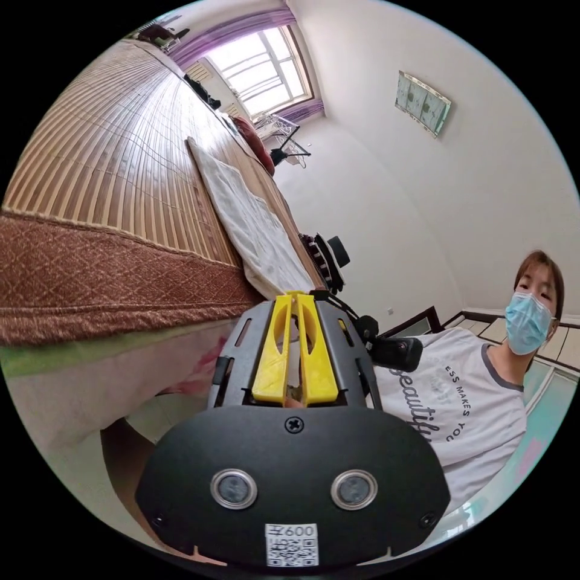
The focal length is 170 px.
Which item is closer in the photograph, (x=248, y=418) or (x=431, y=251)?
(x=248, y=418)

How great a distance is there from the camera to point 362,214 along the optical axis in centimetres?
306.4

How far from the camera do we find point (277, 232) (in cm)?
72.1

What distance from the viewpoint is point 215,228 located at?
0.251 m

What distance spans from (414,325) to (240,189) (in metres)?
3.732

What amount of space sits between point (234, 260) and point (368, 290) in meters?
3.212

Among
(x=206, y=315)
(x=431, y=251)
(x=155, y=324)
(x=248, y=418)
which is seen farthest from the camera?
(x=431, y=251)

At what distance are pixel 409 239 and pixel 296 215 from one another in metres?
2.376

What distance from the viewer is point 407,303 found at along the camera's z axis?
2914 mm

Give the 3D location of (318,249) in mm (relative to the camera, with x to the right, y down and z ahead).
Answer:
(195, -367, 1319)

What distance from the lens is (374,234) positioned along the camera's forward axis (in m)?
3.019

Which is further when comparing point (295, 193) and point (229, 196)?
point (295, 193)

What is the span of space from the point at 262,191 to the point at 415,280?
3250 mm

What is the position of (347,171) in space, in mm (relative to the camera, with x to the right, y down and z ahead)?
(1187, -2716, 3062)

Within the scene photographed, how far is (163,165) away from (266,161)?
191.0 centimetres

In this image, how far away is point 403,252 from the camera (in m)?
2.880

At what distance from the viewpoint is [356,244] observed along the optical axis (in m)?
3.131

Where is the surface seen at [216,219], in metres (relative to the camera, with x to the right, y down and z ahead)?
(-0.134, -0.132, 0.264)

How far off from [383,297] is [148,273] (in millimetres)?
3450

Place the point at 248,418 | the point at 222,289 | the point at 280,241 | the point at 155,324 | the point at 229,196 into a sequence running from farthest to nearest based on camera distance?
1. the point at 280,241
2. the point at 229,196
3. the point at 222,289
4. the point at 155,324
5. the point at 248,418

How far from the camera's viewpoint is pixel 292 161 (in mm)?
2827

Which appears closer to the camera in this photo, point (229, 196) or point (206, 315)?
point (206, 315)

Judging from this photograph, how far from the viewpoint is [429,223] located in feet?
8.760
